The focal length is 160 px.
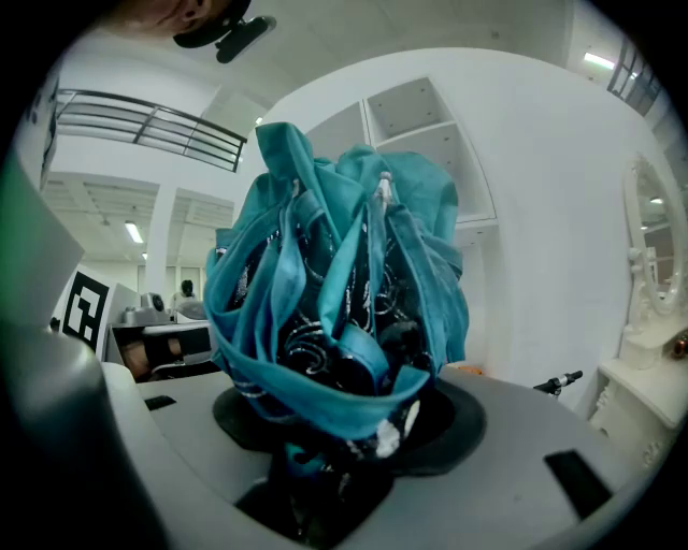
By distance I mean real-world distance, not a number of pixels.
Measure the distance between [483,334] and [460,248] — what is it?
33.2 cm

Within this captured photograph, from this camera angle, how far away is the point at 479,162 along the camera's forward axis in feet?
0.975

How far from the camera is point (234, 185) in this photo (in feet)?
6.609

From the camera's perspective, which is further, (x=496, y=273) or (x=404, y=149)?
(x=404, y=149)

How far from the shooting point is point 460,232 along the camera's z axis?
36.3cm

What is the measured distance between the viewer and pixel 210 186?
1704 mm

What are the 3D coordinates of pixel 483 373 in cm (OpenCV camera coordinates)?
(47.0, 33.7, 41.3)

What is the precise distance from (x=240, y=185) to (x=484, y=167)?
2701mm

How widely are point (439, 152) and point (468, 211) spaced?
245mm

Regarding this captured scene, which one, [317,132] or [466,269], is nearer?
[466,269]

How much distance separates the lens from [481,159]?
29.5 centimetres

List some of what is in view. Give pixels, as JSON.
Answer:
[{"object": "umbrella", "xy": [339, 302]}]

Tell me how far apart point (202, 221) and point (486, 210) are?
3553 millimetres

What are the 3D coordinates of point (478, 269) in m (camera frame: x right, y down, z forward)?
(0.481, -0.024, 0.498)

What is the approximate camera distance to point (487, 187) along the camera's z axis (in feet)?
0.965

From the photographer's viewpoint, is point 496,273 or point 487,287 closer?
point 496,273

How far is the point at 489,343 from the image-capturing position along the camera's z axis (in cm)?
39.5

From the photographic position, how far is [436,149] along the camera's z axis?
443 millimetres
